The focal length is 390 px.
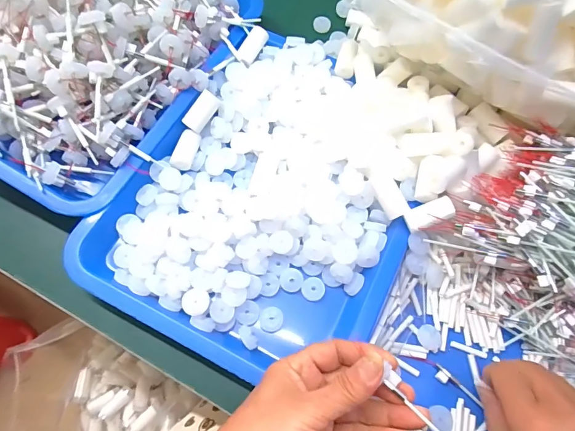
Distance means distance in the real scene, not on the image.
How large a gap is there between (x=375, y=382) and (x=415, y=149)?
0.209 meters

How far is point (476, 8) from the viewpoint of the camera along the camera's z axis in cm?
28.9

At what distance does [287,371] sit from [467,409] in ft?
0.544

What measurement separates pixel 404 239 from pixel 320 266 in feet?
0.256

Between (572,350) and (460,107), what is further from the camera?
(460,107)

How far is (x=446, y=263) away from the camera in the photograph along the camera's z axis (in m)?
0.350

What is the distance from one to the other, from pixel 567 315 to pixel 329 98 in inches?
11.14

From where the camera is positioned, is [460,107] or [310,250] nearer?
[310,250]

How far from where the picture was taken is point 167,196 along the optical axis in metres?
0.367

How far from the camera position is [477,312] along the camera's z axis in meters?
0.345

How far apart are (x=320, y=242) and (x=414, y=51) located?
19.3 centimetres

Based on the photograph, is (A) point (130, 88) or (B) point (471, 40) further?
(A) point (130, 88)

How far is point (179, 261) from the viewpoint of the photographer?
338 mm

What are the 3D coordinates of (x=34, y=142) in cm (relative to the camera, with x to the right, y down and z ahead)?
(-22.5, -6.5, 34.8)

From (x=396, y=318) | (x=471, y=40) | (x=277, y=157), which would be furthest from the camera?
(x=277, y=157)

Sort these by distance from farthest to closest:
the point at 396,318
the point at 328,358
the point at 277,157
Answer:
the point at 277,157 → the point at 396,318 → the point at 328,358

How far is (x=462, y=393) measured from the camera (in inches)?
12.67

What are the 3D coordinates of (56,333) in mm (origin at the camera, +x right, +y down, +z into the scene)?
(-288, 147, 488)

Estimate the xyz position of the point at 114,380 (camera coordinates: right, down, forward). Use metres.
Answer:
(-0.268, 0.257, 0.607)

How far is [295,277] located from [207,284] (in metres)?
0.077

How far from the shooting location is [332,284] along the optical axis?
353 mm

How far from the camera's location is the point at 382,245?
0.346 m

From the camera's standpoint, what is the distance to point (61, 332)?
49.1 cm
